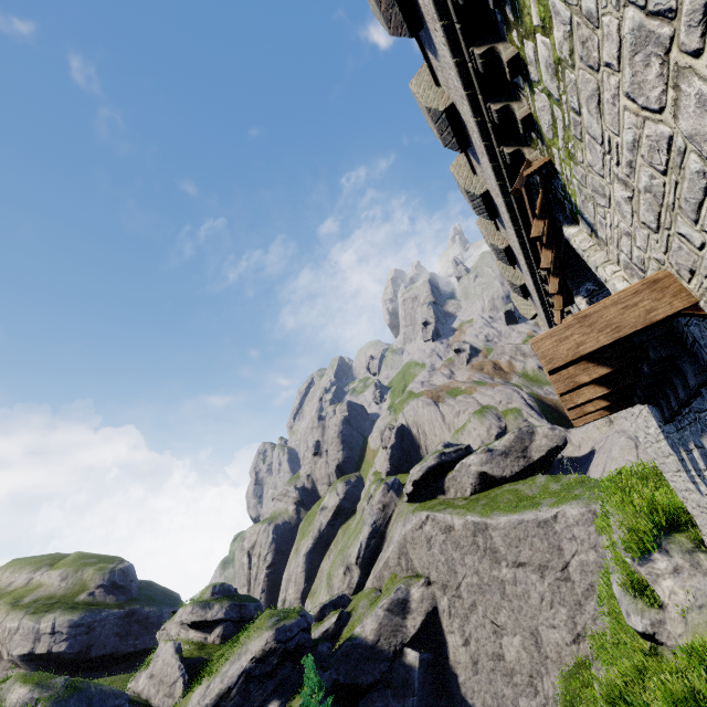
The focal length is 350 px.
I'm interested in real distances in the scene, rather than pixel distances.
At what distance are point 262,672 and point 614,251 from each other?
36238mm

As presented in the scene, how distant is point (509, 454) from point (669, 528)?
26.4m

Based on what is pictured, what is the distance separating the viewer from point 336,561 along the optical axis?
48.1 m

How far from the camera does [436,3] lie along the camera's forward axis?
5.17 metres

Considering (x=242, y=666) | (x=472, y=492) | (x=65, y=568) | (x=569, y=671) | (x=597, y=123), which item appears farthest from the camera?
(x=65, y=568)

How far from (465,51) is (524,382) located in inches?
2877

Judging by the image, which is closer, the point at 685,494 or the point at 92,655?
the point at 685,494

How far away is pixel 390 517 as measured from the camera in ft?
170

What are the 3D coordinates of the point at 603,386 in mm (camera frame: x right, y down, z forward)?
(4927, 642, 6961)

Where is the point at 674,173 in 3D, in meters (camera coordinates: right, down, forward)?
(3.02, -1.69, 3.33)

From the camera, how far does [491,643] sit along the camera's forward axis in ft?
101

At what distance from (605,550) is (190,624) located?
126 ft

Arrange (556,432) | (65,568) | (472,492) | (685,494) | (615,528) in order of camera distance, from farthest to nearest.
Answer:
(65,568), (556,432), (472,492), (615,528), (685,494)

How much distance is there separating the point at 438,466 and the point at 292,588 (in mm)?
38330

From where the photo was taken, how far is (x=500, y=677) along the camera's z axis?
29922 mm

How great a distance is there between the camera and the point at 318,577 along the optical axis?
6041cm

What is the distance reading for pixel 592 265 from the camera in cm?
634

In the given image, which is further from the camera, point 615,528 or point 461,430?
point 461,430

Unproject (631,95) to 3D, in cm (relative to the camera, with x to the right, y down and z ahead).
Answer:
(257, -239, 328)

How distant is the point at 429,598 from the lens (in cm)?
3534

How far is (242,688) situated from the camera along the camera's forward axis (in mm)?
27062

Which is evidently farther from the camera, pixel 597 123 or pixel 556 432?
pixel 556 432

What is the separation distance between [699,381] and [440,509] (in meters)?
36.6
